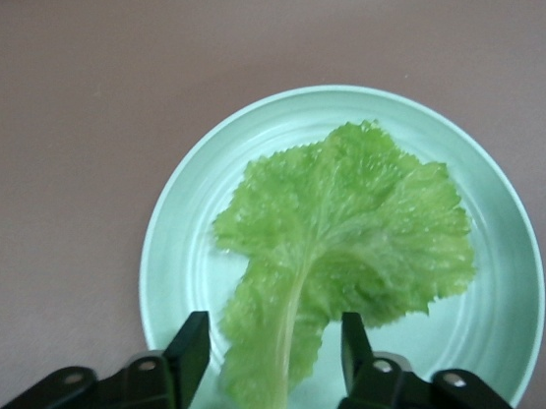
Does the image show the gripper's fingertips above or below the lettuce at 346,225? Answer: In the image, the gripper's fingertips are below the lettuce at 346,225.
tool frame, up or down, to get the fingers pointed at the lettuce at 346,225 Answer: Shift up.
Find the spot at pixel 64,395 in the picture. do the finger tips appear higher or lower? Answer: The finger tips are higher in the picture.
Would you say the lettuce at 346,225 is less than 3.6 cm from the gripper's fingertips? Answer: Nope.
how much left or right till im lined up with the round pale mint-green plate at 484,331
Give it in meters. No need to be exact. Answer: 0.10 m right, more or less.
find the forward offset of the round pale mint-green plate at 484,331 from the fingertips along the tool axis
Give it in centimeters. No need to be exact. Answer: Close to 3 cm.
